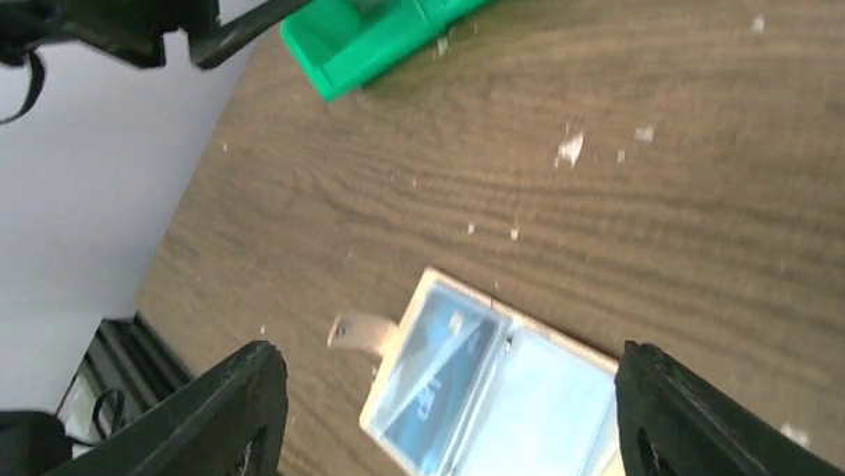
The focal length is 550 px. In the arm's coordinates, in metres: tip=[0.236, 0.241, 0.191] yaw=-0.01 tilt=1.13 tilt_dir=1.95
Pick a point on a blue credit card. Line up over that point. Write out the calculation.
Blue credit card: at (423, 429)
Going straight down, the gripper lands at: (731, 452)
Error right in the picture ≈ -0.152 m
Error up in the picture ≈ 0.018 m
Picture right, in the arm's axes = (cos(yaw), sin(yaw)) = (cos(-0.01), sin(-0.01)) = (1.000, -0.010)
Picture up, in the arm's axes = (-sin(yaw), cos(yaw)) = (0.010, 1.000)
Move = error right * picture right + error up * picture up = -0.152 * (1.000, -0.010) + 0.018 * (0.010, 1.000) = (-0.152, 0.020) m
New position = tip + move = (0.236, 0.241) + (-0.152, 0.020) = (0.084, 0.261) m
Length of the move = sqrt((-0.152)^2 + 0.020^2) = 0.153 m
Already lined up (within 0.02 m)? 0.153 >= 0.02, so no
